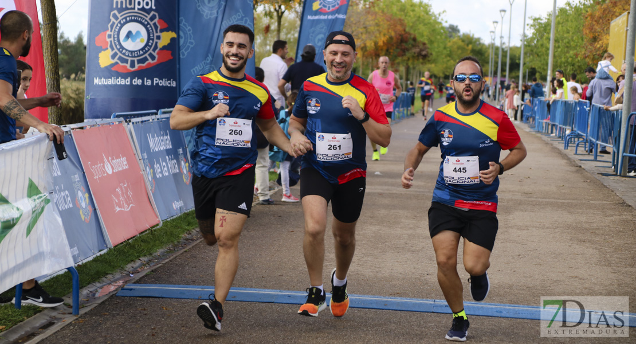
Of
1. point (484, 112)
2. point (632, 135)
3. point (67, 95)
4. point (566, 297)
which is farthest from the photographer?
point (67, 95)

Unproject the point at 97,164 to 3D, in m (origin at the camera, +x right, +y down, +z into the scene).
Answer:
(-2.21, -0.08, 6.81)

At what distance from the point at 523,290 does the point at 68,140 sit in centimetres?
433

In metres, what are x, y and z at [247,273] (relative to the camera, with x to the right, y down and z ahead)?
(-0.65, 0.93, 6.29)

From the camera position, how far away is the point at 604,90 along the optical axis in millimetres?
16125

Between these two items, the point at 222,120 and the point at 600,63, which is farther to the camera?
the point at 600,63

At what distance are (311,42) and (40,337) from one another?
12273 mm

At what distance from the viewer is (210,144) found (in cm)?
484

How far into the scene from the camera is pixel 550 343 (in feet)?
14.8

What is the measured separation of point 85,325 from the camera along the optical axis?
4.80m

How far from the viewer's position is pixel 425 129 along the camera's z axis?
190 inches

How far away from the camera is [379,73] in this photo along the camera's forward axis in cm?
1606

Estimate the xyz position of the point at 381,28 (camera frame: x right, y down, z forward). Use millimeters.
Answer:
(3897, -8721, 41625)

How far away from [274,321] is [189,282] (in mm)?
1294

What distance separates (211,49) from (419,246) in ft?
15.1

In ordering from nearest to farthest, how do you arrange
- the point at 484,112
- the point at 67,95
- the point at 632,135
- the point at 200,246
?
the point at 484,112
the point at 200,246
the point at 632,135
the point at 67,95

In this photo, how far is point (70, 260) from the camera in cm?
509

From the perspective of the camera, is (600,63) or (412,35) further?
(412,35)

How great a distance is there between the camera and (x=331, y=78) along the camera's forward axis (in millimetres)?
4918

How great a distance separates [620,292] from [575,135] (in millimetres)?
14149

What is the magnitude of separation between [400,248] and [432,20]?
62626mm

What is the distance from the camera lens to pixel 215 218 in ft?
15.8

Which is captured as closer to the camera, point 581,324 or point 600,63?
point 581,324
